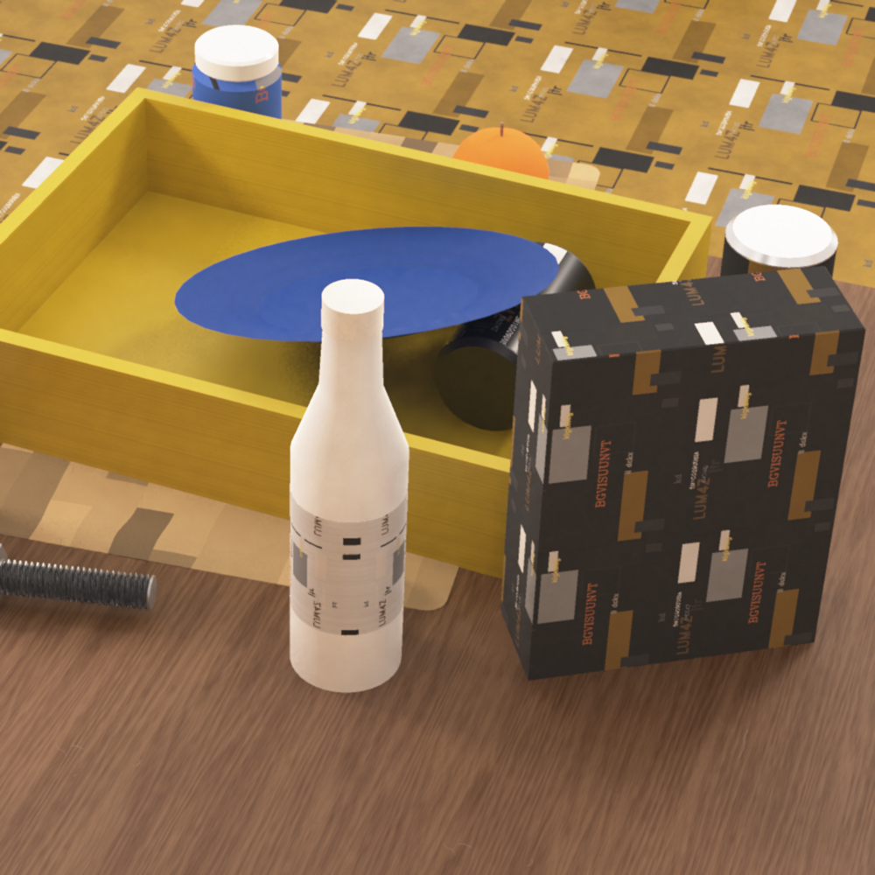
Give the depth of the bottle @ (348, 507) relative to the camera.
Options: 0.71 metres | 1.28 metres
1.28 metres
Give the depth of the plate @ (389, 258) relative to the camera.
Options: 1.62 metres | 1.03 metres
1.62 metres
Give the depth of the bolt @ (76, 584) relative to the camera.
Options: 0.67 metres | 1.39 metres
1.39 metres
